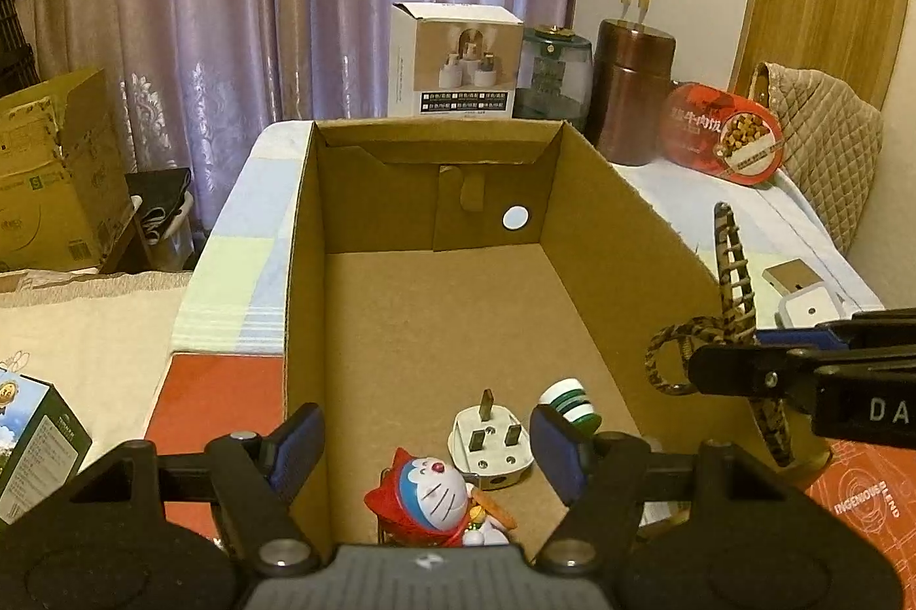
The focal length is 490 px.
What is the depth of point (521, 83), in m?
0.568
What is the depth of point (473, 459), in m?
0.264
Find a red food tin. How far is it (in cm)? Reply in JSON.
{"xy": [726, 131], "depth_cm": 59.4}
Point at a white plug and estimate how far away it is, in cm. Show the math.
Position in the image: (493, 446)
Endpoints: (461, 410), (519, 482)
Apparent span = sqrt((519 - 461)**2 + (482 - 410)**2) = 92 px
Real span ~ 5.5 cm
Distance from the camera = focal length * real span / apparent span = 490 * 5.5 / 92 = 29.3 cm
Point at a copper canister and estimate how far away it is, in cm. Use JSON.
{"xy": [634, 91], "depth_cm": 56.6}
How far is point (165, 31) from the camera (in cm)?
119.8
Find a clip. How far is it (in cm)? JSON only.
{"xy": [733, 278], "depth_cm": 16.6}
